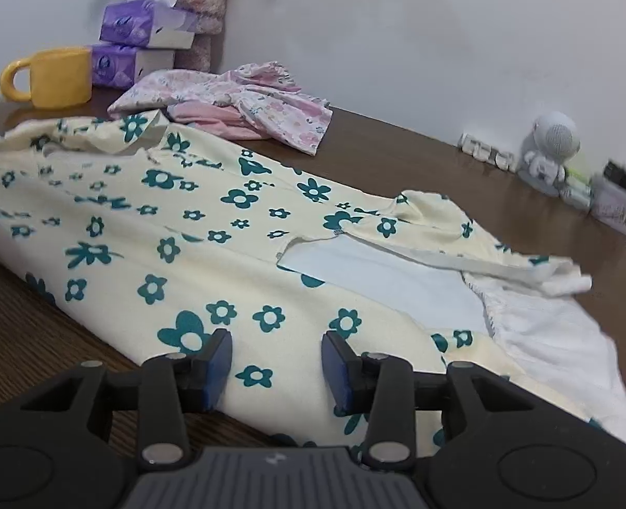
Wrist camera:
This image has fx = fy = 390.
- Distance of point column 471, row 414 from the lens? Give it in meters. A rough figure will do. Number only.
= 0.07
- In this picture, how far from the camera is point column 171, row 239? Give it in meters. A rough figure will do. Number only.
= 0.20
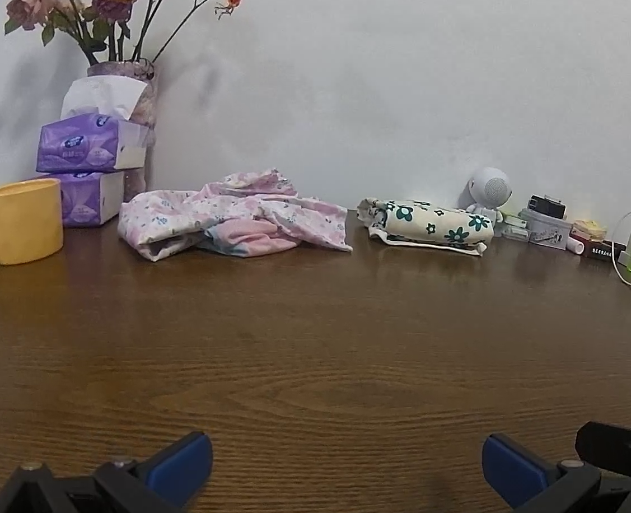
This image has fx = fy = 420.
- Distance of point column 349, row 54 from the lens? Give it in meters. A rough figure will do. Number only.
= 0.71
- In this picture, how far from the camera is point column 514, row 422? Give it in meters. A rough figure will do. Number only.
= 0.20
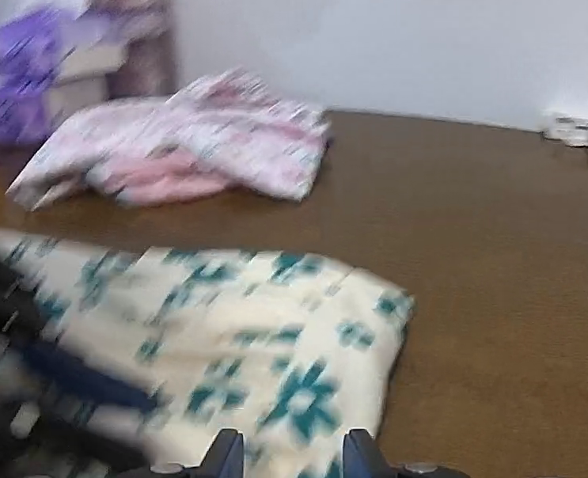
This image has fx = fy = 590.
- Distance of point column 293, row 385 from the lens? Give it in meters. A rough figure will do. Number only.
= 0.21
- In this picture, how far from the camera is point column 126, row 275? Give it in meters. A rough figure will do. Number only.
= 0.30
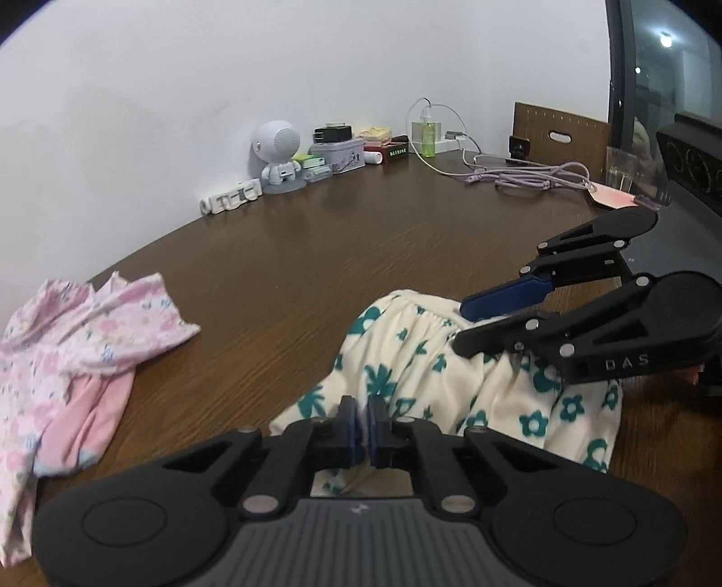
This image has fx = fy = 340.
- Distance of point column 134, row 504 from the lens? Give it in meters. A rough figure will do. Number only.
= 0.05
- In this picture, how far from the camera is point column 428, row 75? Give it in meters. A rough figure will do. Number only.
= 0.85
